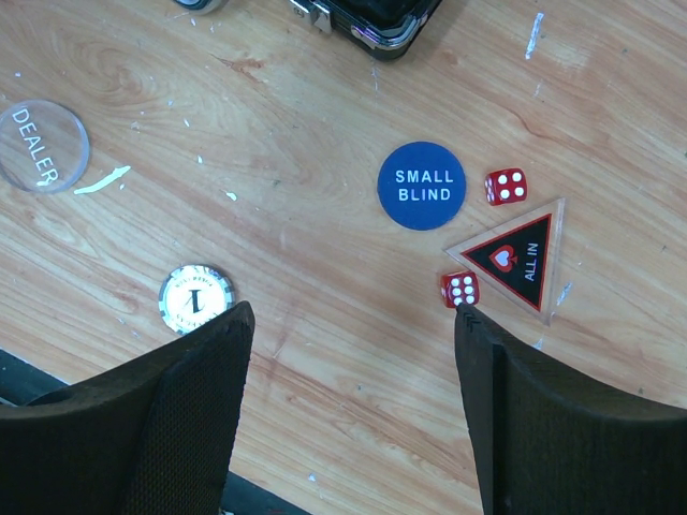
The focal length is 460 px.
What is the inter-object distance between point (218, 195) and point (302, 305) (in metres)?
0.076

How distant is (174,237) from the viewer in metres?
0.260

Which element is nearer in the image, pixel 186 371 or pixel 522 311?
pixel 186 371

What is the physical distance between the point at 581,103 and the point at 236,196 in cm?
19.6

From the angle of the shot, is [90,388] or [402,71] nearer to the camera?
[90,388]

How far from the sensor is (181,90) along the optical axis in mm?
256

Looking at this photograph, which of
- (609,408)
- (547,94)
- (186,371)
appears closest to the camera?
(609,408)

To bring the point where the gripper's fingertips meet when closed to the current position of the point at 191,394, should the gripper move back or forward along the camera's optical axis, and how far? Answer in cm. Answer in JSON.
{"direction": "back", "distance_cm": 5.0}

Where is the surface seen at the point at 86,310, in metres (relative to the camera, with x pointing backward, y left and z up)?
(-0.265, 0.142, -0.030)

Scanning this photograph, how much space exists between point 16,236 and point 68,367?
3.06 inches

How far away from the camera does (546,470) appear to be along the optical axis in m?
0.069

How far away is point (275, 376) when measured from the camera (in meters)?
0.260

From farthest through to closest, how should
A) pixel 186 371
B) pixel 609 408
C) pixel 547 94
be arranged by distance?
1. pixel 547 94
2. pixel 186 371
3. pixel 609 408

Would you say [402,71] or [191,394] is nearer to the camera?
[191,394]

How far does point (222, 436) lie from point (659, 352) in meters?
0.245

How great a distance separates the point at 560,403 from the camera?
0.068m

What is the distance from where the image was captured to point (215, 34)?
0.833 ft

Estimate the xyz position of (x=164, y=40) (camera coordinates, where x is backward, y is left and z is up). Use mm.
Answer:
(-256, 97, 118)

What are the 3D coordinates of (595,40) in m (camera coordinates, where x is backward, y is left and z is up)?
(-0.242, -0.138, 0.119)

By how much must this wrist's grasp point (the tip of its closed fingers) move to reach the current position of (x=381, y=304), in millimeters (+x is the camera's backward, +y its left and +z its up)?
(-106, -17, -7)

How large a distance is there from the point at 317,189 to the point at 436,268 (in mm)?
79

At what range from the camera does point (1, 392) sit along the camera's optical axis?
11.38 inches

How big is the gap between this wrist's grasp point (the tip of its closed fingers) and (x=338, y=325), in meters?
0.110

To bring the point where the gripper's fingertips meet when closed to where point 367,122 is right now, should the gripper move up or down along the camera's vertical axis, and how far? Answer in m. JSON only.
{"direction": "up", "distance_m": 0.092}

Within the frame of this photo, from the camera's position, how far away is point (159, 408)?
85 mm

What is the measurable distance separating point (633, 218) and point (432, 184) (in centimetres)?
11.5

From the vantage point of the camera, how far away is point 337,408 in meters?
0.259
